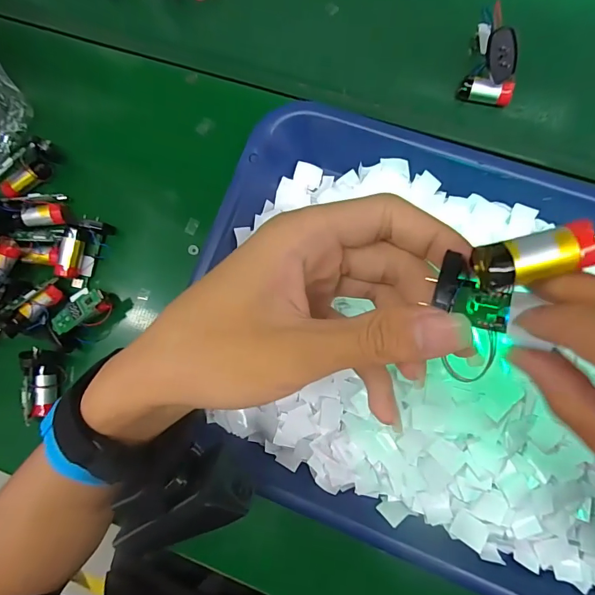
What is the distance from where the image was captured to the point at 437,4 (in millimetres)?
321

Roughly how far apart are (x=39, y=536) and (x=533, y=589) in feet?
0.92

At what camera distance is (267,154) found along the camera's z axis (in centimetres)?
28.7

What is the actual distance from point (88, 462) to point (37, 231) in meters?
0.21

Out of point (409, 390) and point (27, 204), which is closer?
point (409, 390)

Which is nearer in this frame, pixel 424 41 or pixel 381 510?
pixel 381 510

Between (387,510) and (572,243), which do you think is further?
(387,510)

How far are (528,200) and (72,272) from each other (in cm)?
32.3

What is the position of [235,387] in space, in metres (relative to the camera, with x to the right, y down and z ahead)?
(-0.023, 0.033, 0.150)

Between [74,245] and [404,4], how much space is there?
313 mm

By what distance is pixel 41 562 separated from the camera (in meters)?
0.23

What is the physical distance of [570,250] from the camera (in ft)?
0.41

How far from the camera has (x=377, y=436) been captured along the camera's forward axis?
26.4 cm

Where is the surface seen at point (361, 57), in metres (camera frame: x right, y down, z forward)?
(0.051, -0.187, 0.325)

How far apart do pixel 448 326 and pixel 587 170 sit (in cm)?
24.9

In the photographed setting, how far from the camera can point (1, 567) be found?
23.0 cm

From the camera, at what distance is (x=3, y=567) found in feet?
0.75

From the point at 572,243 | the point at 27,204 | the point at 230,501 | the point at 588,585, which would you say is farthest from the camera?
the point at 27,204

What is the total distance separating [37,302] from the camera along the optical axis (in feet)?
0.97

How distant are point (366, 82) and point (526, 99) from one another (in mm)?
118

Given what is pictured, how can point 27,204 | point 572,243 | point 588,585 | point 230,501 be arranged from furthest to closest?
point 27,204
point 588,585
point 230,501
point 572,243

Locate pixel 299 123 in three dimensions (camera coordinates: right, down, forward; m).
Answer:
(0.002, -0.118, 0.282)

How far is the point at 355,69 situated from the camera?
0.33 m
